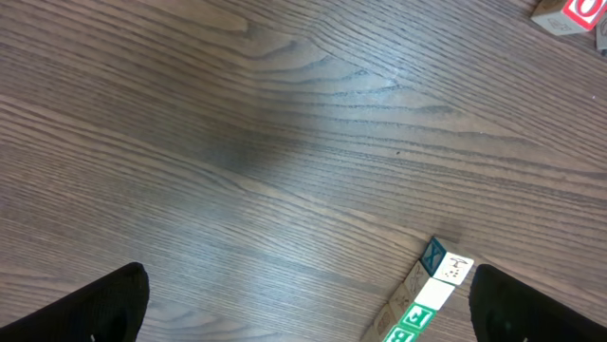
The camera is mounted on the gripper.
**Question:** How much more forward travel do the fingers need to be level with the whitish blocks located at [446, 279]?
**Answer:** Approximately 5.7 in.

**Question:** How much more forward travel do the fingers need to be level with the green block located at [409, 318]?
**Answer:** Approximately 5.4 in.

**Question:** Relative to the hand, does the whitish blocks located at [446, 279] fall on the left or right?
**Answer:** Right.

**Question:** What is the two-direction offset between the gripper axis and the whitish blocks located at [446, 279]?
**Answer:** 5.3 in to the right, 5.8 in down.

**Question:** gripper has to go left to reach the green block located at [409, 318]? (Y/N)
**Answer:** N.

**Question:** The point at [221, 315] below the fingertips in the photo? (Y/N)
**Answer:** Y.

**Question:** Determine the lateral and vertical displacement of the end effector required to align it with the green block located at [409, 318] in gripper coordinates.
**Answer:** 4.1 in to the right, 7.5 in down.

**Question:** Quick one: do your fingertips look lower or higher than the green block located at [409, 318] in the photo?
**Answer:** Higher.

